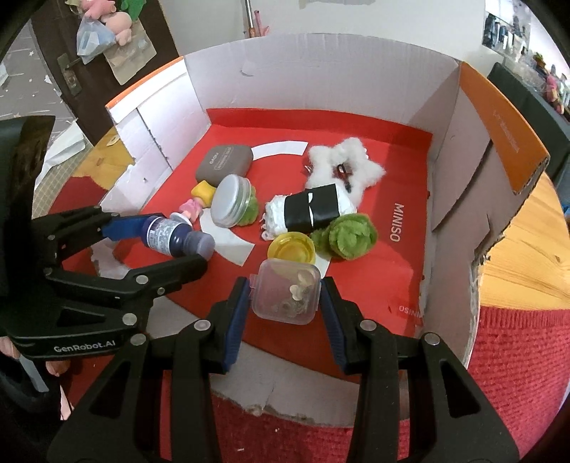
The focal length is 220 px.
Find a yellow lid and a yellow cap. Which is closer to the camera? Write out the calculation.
Yellow lid: pixel (295, 246), depth ≈ 13.6 cm
Yellow cap: pixel (202, 190), depth ≈ 17.4 cm
Compare the depths: 13.6 < 17.4
Answer: yellow lid
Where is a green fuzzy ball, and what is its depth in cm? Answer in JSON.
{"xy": [349, 237], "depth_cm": 11.6}
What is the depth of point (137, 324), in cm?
7.2
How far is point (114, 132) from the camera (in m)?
0.39
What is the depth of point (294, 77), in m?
0.17
